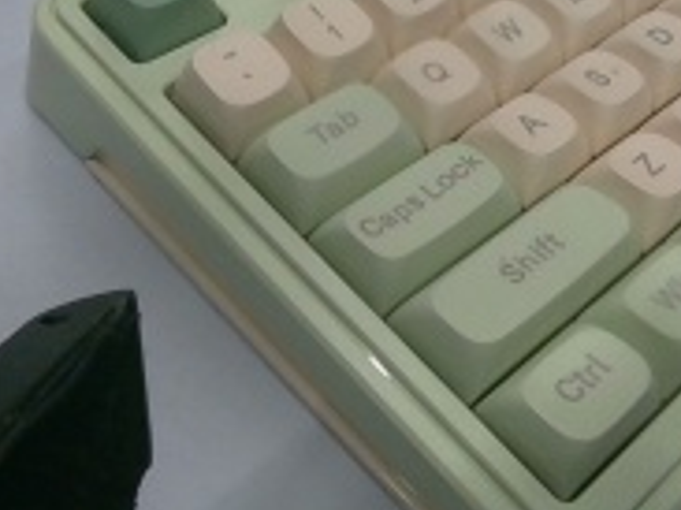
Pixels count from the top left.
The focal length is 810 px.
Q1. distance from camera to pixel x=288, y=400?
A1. 14.0 cm.

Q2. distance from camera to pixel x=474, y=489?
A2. 10.8 cm.

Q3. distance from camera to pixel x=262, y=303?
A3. 13.2 cm.

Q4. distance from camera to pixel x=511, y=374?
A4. 11.6 cm.

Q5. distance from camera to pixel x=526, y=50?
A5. 14.9 cm.

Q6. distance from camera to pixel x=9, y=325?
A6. 14.9 cm.

